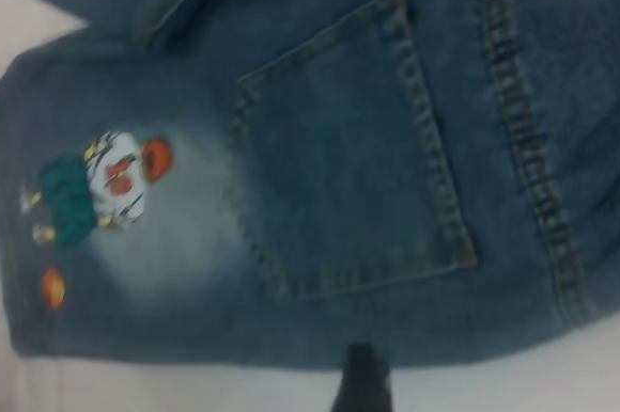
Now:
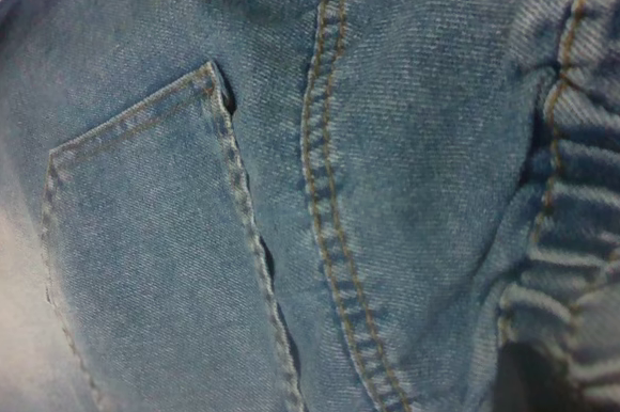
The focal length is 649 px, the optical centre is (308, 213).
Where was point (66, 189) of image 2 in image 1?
[256, 104]
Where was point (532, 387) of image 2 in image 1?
on the gripper
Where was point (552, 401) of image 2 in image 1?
on the gripper
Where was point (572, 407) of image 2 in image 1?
on the gripper
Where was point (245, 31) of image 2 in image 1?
out of view
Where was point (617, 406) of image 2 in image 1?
on the gripper
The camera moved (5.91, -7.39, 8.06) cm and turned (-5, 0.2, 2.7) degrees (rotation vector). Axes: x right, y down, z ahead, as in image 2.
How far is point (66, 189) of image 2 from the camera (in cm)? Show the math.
In image 1: (256, 104)
Lens distortion: small
Corrected for the turn = (256, 104) rotated by (5, -0.2, -2.7) degrees = (246, 47)
Disparity in x = 246 − 66 = 180 px
Pixels from centre = 246 − 308 = -62 px
Depth = (focal length × move right − pixels from centre × move ahead) ÷ disparity = (649 × 5.91 − (-62) × 8.06) ÷ 180 = (3835.59 − (-499.72)) ÷ 180 = 4335.31 ÷ 180 = 24.1 cm
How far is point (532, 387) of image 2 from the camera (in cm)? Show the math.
In image 1: it moves with the camera, so can't triangulate
Depth ≈ 10.4 cm
